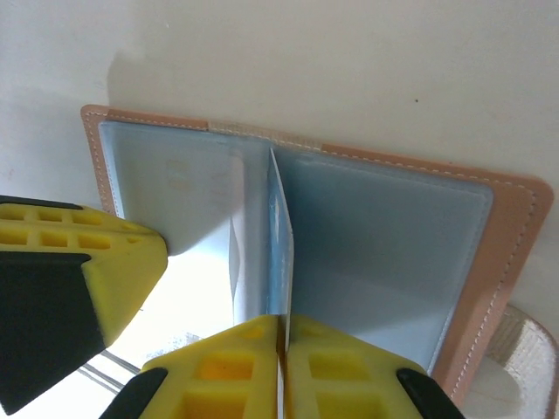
- Going by depth from the camera, is point (19, 159) the nearer one relative to point (493, 286)?
- nope
- Find the distance between point (254, 376) and the camera. Use a full sentence.
- The distance between the lens and point (254, 376) is 6.1cm.
- Point (402, 296) is how far from the camera? Use a full sentence.
- Point (402, 296) sits 10.3cm from the camera.
- Depth reading at point (532, 35)? Use a full sentence.
- The distance from the camera to point (532, 35) comes out to 7.4cm.
- Compute the depth of point (15, 334) in camera coordinates. Use a full sentence.
- Along the camera's viewing axis, point (15, 334) is 9.8cm out.
- In this picture, how far from the camera is point (291, 127)? Use a full sentence.
- Looking through the camera, point (291, 127) is about 10.7cm away.
- How far is point (402, 296) from point (493, 286)? Use a full sentence.
- The distance from point (402, 296) to point (493, 286) is 2.4cm.
